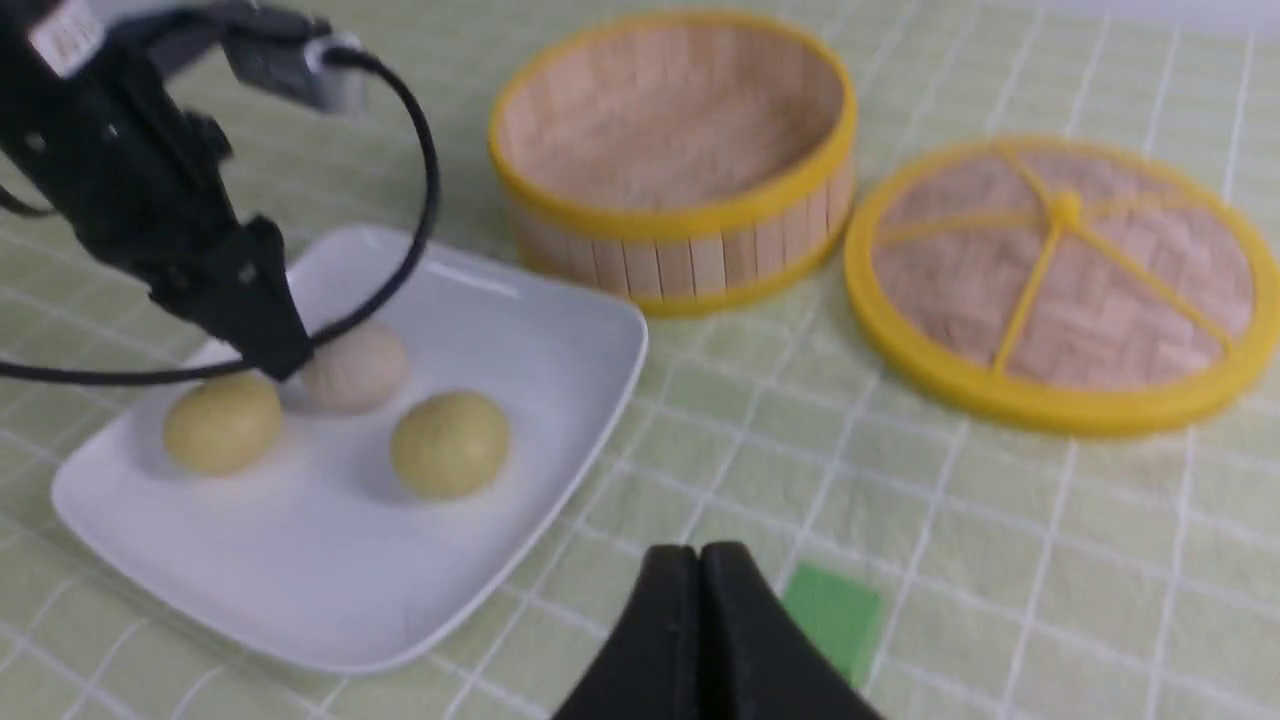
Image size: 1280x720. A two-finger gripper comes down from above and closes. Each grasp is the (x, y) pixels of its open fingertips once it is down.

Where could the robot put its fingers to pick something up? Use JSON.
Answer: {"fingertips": [[364, 496], [548, 439]]}

